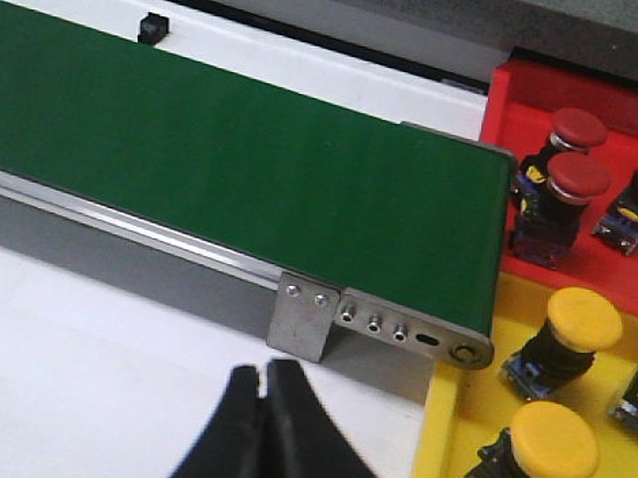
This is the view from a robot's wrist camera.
Query: Does the red button at pixel (581, 128) measure wider than 5 centimeters across?
Result: No.
Query: For this image, determine the depth of the red button at pixel (581, 128).
Result: 44.6 centimeters.
Query: In this picture, how far from the camera is the yellow button at pixel (556, 452)?
Result: 28.8 centimeters.
